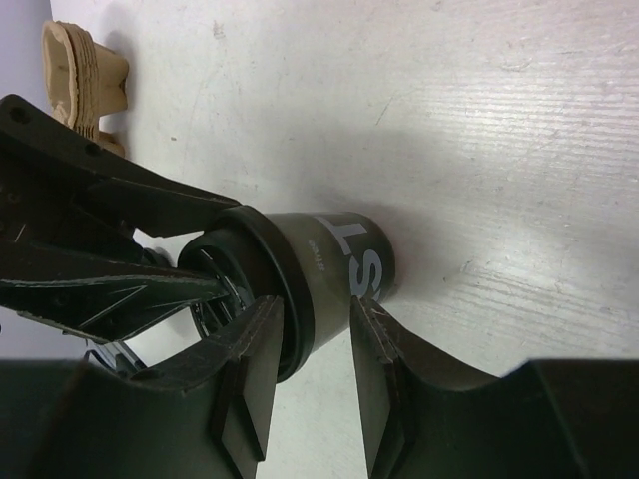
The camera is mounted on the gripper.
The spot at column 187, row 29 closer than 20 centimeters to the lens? no
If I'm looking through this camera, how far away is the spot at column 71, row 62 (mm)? 404
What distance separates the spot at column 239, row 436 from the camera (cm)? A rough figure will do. 8
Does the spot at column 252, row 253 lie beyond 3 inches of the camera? yes
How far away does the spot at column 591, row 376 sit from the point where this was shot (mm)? 31
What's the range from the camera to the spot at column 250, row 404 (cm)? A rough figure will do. 9
